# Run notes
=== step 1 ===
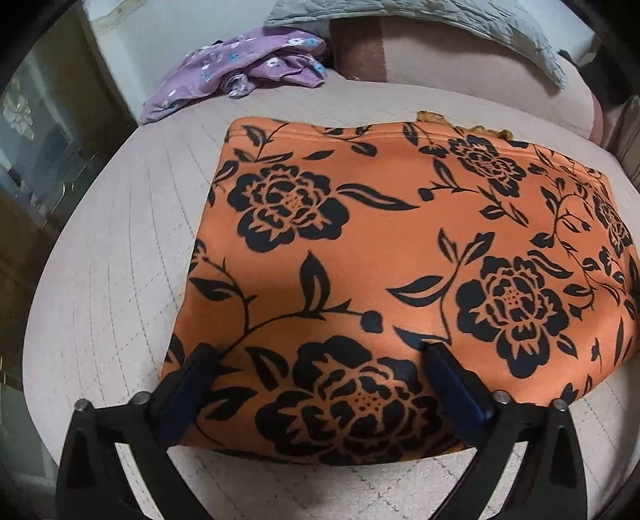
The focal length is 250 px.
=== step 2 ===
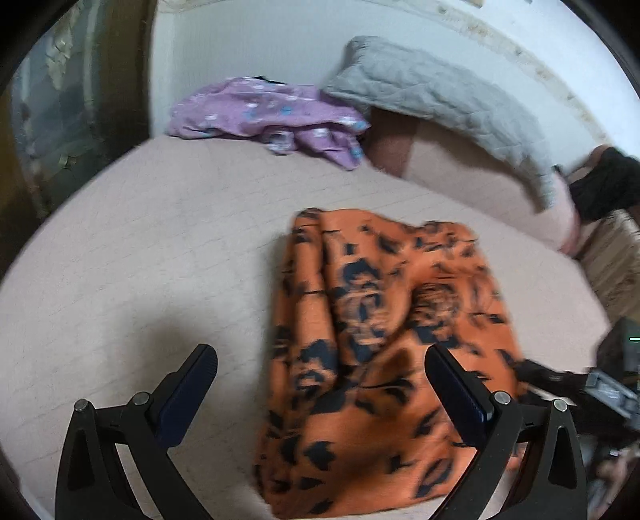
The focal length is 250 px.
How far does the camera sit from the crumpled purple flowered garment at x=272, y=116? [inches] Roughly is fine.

15 in.

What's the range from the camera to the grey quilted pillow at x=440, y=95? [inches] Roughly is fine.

14 in.

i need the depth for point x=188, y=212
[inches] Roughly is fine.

11 in.

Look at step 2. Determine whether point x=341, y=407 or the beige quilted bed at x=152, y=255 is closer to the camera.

Point x=341, y=407.

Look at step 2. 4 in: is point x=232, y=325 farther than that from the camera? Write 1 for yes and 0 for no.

1

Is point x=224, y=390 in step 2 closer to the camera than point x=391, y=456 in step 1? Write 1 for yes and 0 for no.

0

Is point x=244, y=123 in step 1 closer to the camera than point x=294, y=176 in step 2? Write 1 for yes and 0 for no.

1

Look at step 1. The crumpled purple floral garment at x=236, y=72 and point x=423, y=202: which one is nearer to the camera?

Point x=423, y=202.

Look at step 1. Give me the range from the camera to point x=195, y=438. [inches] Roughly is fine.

3 in.

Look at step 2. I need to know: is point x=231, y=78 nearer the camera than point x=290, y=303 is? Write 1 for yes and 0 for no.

0

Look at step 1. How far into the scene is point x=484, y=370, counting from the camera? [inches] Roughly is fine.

4 in.

